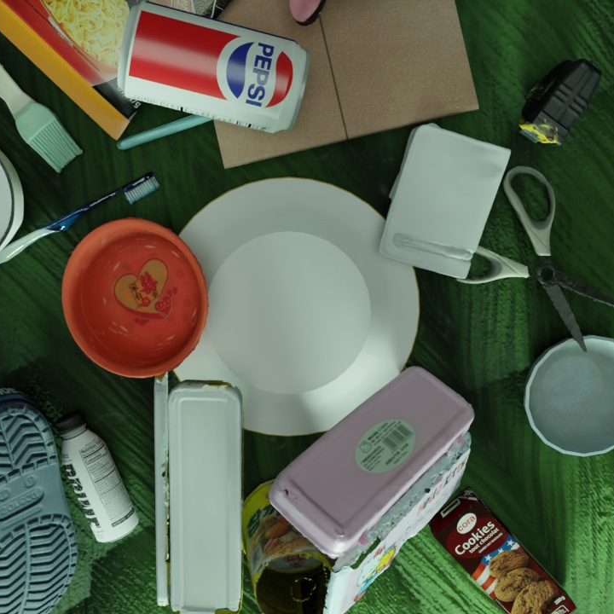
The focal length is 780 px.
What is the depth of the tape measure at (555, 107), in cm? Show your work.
Opposite edges: (585, 59), (529, 139)
Actual span ≈ 7.8 cm
Span in pixels = sqrt((585 - 529)^2 + (139 - 59)^2) = 98 px
Depth = focal length * actual span / span in pixels = 780 * 7.8 / 98 = 62.1 cm
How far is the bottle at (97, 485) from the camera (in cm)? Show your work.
Opposite edges: (64, 415), (122, 538)
Actual span ≈ 12.0 cm
Span in pixels = sqrt((122 - 64)^2 + (538 - 415)^2) = 136 px
Depth = focal length * actual span / span in pixels = 780 * 12.0 / 136 = 68.8 cm
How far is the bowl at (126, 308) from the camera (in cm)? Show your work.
Opposite edges: (134, 218), (134, 378)
Actual span ≈ 13.3 cm
Span in pixels = 378 - 218 = 160 px
Depth = focal length * actual span / span in pixels = 780 * 13.3 / 160 = 64.8 cm
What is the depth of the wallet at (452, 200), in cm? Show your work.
Opposite edges: (463, 135), (418, 268)
Actual span ≈ 11.6 cm
Span in pixels = sqrt((463 - 418)^2 + (268 - 135)^2) = 140 px
Depth = focal length * actual span / span in pixels = 780 * 11.6 / 140 = 64.6 cm
